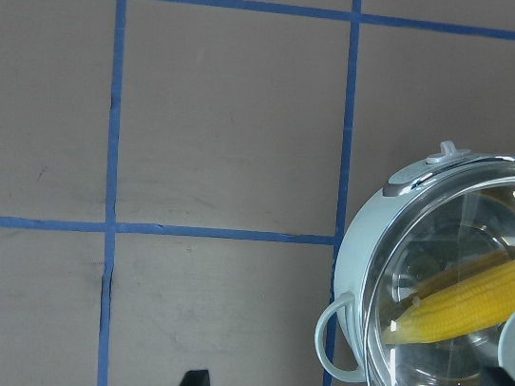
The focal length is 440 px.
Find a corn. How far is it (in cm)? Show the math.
Position in the image: (480, 301)
Edges: (464, 281), (483, 327)
Apparent size = √((483 − 464)² + (327 − 281)²) = 50 px
True size ≈ 4.5 cm
Depth = focal length × true size ÷ apparent size = 440 × 4.5 ÷ 50 = 39.6 cm
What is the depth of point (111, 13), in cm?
44.0
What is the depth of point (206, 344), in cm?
46.9
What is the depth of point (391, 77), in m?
0.470
